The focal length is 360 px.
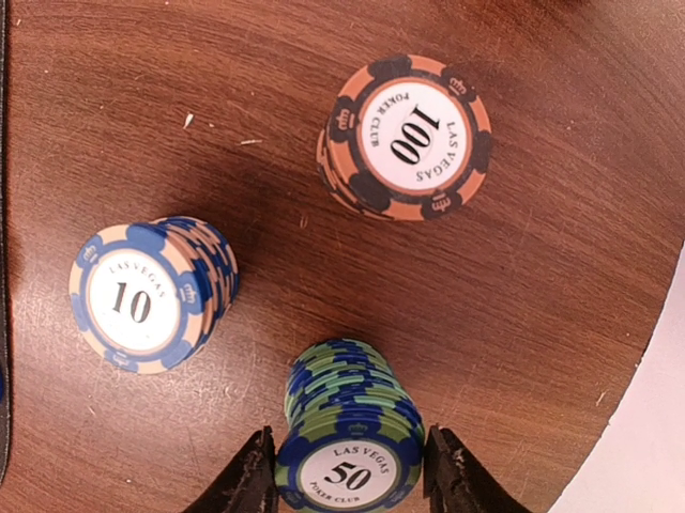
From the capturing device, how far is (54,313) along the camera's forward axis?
0.111 metres

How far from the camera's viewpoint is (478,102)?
0.080 m

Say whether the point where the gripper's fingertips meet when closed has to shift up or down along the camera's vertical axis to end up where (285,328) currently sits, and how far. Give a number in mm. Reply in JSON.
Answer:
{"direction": "up", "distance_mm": 28}

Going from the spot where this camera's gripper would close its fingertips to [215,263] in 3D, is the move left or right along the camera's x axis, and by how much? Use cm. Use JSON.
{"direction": "left", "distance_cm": 3.8}

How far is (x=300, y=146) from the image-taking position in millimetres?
115

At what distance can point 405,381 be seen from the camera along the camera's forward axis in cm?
13.3

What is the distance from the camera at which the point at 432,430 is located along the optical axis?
87 millimetres

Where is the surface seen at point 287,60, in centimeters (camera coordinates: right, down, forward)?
(-2.0, -6.5, 11.0)

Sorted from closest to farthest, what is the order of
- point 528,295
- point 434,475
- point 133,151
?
point 434,475, point 133,151, point 528,295

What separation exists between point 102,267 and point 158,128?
5.5cm

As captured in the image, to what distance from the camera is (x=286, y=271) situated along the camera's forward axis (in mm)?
121

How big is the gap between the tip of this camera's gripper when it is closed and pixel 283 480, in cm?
2.2

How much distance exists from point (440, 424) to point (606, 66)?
181 millimetres

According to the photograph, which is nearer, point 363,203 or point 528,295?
point 363,203

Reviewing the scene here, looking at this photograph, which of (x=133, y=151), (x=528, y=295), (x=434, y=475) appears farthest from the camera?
(x=528, y=295)

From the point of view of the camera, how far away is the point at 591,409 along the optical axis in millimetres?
153

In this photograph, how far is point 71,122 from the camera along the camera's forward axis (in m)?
0.102

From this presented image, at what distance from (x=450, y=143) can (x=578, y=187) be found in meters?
0.090

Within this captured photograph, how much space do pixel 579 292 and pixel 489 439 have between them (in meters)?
0.079

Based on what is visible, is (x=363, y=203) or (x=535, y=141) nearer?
(x=363, y=203)

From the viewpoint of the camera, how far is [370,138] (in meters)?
0.078

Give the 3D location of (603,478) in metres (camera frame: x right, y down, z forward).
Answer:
(0.163, 0.143, 0.160)

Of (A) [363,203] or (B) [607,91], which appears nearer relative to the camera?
(A) [363,203]

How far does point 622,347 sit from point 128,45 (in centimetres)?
26.2

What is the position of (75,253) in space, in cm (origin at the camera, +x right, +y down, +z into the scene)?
(-10.2, 0.0, 10.9)

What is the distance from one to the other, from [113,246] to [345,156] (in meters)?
0.060

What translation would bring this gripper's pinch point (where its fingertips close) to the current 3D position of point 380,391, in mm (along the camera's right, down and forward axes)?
(7, -17, 1)
